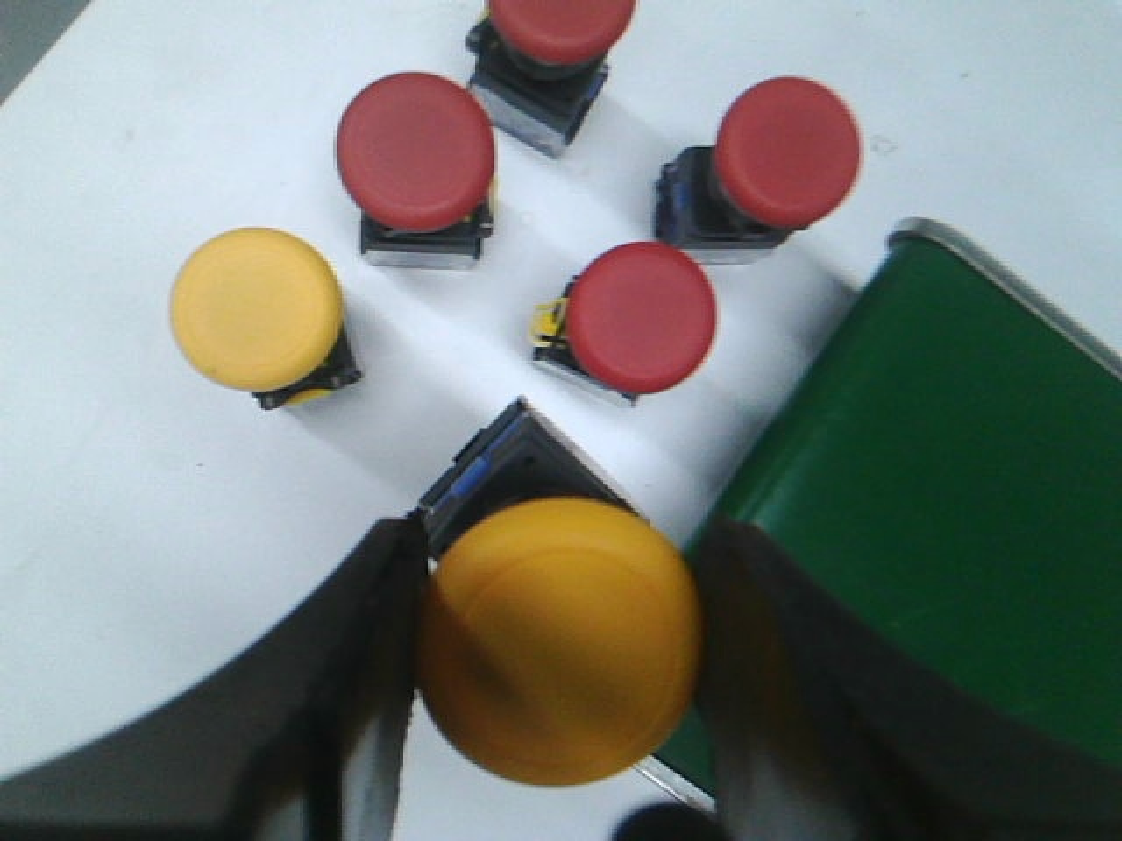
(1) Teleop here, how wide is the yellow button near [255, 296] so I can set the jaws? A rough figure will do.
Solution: 4 centimetres
